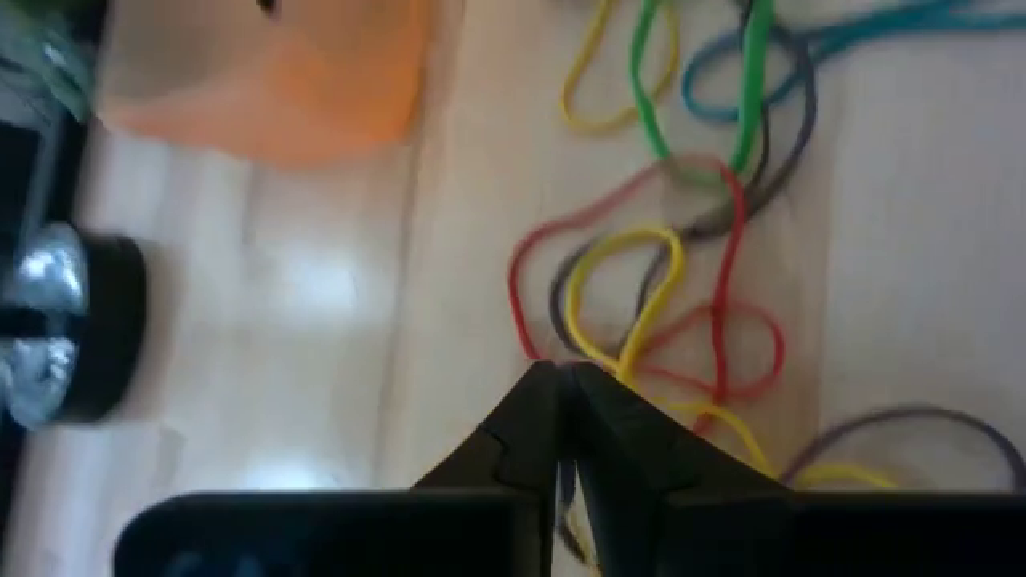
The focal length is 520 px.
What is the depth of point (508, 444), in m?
0.07
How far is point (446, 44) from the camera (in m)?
0.21
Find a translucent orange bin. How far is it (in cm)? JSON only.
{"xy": [262, 79], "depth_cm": 15.7}
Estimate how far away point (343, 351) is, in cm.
21.3
